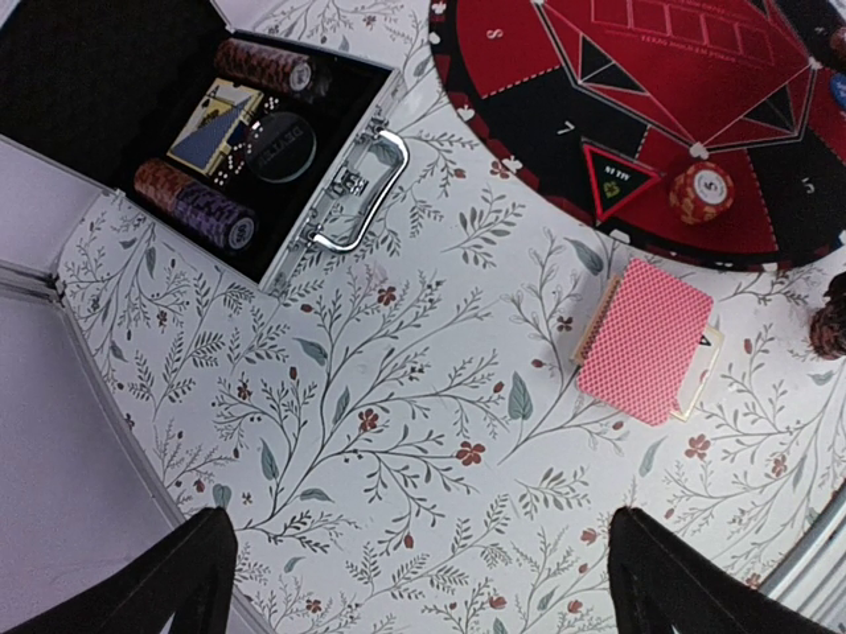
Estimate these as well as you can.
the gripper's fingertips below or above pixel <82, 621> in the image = Above.
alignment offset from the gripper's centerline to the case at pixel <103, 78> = Left by 26.3 cm and up by 14.2 cm.
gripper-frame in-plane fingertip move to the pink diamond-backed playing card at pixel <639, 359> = Right by 13.3 cm and down by 4.8 cm.
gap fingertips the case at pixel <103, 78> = 40.2 cm.
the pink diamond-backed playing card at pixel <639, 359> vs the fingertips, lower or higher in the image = Higher.
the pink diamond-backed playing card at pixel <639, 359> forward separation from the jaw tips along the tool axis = 15.2 cm.
